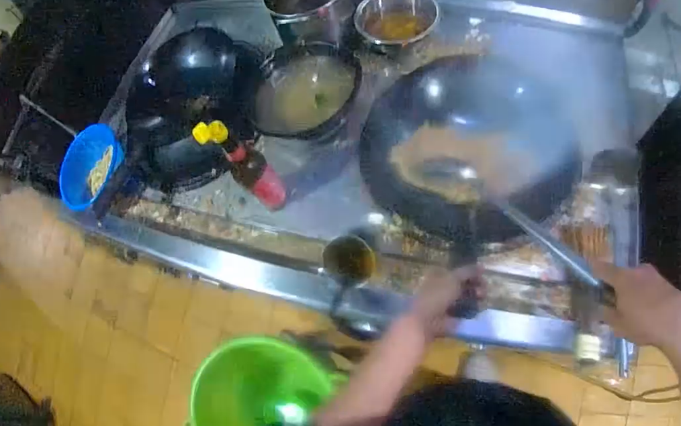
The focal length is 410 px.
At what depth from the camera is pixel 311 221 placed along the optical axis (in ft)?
2.77

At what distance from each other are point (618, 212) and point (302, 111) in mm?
723

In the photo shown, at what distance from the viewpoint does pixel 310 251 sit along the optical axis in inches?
33.44

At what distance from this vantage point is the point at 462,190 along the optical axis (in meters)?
0.66

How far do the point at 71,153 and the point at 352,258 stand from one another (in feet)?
2.72

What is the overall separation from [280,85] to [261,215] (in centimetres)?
30.2

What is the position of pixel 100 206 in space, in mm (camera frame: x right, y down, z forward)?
(-611, -9, 900)

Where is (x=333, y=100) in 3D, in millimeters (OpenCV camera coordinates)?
(-21, -251, 900)

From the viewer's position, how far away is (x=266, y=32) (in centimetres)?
95.9

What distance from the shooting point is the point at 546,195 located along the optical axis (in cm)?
65.0

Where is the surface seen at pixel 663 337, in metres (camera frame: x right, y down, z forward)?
(0.277, 0.117, 0.263)

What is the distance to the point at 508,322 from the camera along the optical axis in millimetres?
727

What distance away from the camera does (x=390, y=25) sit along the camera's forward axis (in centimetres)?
91.0

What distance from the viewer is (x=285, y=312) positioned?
1.42 m

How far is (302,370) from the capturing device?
2.740 ft
